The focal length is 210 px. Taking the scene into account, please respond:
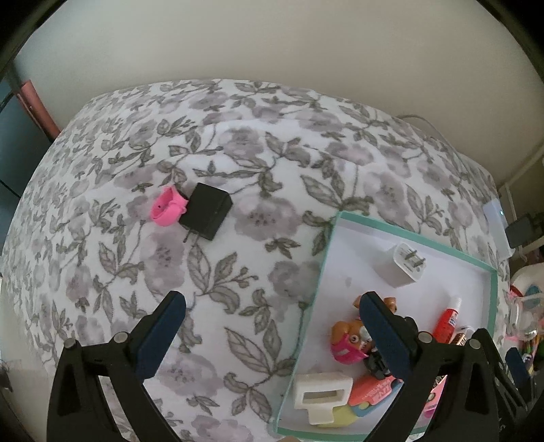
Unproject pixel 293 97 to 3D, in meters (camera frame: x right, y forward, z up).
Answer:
(0.041, 0.321, 0.248)

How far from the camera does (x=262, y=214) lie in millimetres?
236

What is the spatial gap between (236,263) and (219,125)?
0.705 ft

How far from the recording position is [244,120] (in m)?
0.287

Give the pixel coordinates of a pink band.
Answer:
[168,205]

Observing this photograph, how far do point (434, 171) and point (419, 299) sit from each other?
0.221 m

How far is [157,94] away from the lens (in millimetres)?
356

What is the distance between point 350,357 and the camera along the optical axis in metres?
0.146

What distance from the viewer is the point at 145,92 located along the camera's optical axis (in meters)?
0.368

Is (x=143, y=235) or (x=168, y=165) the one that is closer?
(x=143, y=235)

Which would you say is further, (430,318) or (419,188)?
(419,188)

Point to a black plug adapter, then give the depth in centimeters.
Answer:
(207, 216), 20.8 centimeters

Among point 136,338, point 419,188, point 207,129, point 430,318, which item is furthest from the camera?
point 207,129

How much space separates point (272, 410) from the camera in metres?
0.158

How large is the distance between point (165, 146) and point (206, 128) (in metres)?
0.072

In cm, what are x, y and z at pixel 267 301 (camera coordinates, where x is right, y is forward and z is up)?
(-0.3, 20.2, -6.7)

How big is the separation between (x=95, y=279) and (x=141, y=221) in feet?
0.356

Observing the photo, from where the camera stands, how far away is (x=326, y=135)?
282 mm

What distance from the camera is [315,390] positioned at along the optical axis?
0.458 ft
